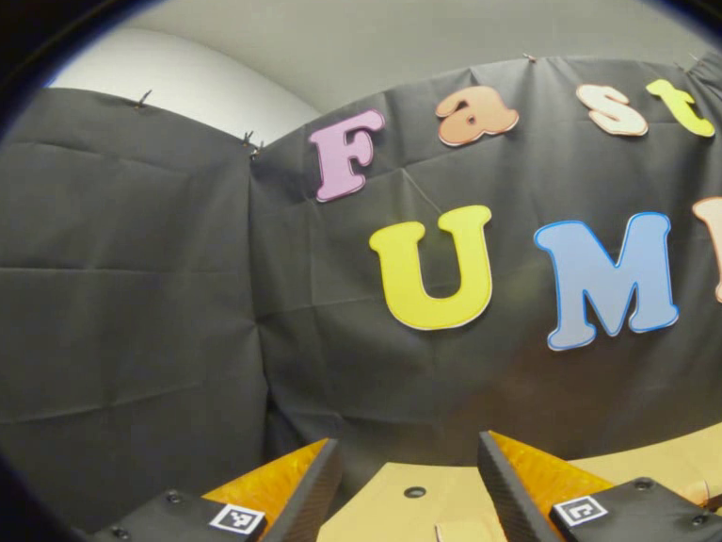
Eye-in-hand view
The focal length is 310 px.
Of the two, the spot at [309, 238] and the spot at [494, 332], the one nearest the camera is the spot at [494, 332].
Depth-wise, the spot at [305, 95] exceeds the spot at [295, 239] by 182.1 centimeters.
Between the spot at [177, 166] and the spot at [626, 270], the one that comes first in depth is the spot at [626, 270].
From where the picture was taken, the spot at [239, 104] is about 221.3 centimeters away.
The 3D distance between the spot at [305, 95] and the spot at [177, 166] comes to 260.2 centimeters.
